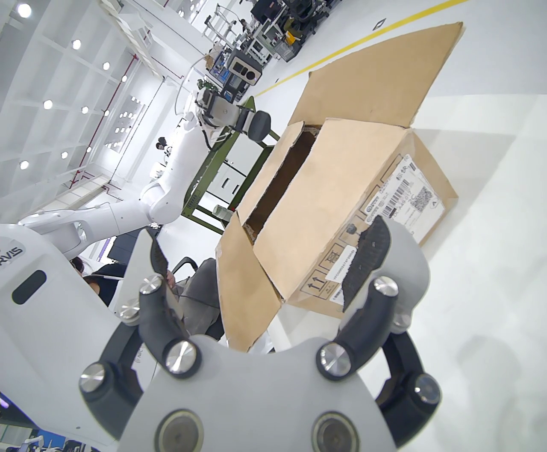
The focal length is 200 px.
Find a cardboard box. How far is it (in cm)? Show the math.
Position in the image: (348, 160)
Endpoints: (292, 304), (445, 25)
Span in pixels = sqrt((445 - 292)^2 + (304 - 25)^2) = 318 px
True span: about 34.6 cm
Depth = focal length * true span / span in pixels = 200 * 34.6 / 318 = 21.8 cm
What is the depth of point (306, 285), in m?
0.235
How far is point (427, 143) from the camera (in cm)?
33.8
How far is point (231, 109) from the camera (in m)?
0.399
